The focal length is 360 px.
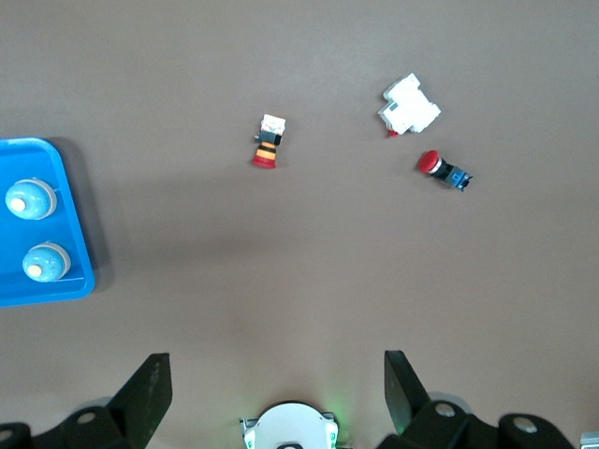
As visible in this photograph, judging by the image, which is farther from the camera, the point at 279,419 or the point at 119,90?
the point at 279,419

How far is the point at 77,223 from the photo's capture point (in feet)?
1.827

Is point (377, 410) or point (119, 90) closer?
point (119, 90)

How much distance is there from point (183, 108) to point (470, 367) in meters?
0.709

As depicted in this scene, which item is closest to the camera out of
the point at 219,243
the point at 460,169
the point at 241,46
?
the point at 241,46

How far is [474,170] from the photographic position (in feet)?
1.955

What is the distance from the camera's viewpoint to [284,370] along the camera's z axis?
697mm

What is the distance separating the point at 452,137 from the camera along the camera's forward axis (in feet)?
1.897

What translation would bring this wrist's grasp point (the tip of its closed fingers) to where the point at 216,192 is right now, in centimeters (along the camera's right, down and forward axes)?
(-12.7, -11.4, 42.3)

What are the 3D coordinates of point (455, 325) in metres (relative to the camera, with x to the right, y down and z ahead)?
(0.292, 0.190, 0.685)

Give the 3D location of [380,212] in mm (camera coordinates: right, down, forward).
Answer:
(133, -22, 610)

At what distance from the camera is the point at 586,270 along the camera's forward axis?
2.173 ft

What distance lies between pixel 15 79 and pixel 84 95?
96 mm

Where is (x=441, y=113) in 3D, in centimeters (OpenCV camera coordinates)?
(21.9, -17.7, 56.6)

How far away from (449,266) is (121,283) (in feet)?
1.904

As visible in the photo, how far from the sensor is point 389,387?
141mm

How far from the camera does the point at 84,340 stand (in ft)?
2.157

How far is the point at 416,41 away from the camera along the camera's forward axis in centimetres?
53.3

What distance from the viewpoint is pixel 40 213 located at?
1.811 ft

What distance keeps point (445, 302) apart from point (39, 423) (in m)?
0.822

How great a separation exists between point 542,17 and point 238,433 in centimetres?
90.6

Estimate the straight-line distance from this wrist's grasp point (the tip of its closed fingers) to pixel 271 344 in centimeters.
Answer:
54.1

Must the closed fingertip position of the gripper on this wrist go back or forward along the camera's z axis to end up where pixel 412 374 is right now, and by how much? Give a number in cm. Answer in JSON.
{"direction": "back", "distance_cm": 3.7}

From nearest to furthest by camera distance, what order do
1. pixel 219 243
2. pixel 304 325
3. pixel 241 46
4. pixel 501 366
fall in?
1. pixel 241 46
2. pixel 219 243
3. pixel 304 325
4. pixel 501 366

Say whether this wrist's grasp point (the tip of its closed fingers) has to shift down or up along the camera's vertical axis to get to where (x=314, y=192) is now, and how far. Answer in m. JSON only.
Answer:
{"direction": "up", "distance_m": 0.115}

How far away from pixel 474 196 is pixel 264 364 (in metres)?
0.488

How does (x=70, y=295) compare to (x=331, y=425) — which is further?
(x=331, y=425)
